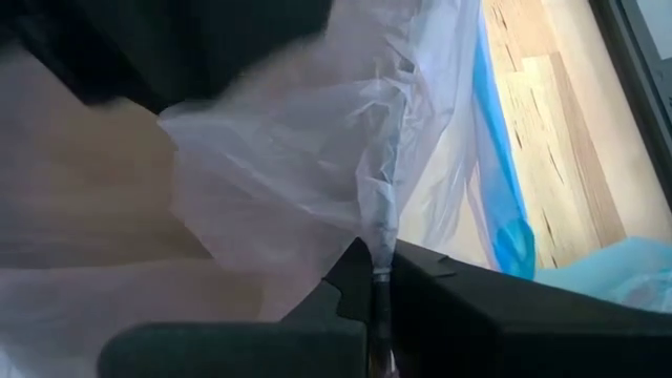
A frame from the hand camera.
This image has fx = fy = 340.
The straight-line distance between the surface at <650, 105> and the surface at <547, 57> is eleven centimetres.
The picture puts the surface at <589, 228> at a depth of thirty-three centimetres.
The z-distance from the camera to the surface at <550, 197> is thirty-three centimetres.
